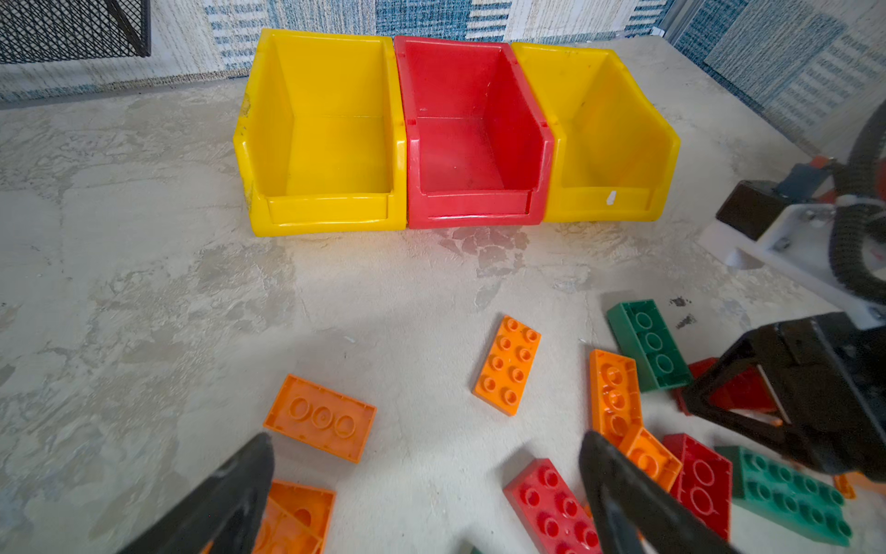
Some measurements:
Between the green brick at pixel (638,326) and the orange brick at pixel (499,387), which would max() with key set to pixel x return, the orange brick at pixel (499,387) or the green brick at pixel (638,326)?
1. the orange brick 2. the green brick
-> 2
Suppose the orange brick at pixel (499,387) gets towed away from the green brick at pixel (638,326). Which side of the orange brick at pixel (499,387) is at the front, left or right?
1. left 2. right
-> 1
